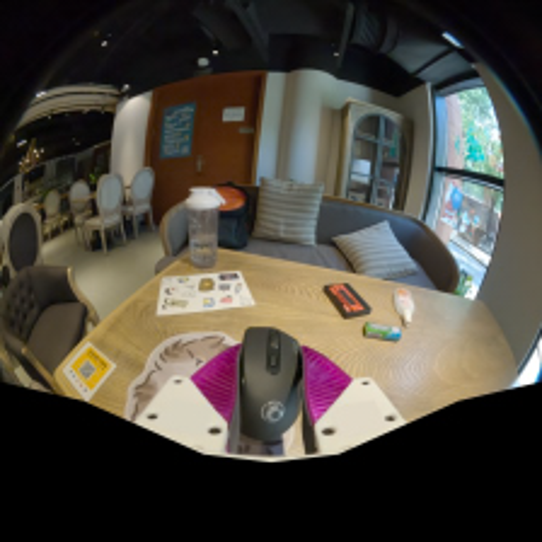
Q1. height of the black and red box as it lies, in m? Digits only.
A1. 0.016

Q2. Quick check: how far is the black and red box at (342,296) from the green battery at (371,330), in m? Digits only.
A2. 0.126

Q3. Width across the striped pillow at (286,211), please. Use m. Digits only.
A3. 0.377

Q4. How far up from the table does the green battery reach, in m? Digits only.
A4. 0.022

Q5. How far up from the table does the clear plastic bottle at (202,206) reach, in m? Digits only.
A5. 0.214

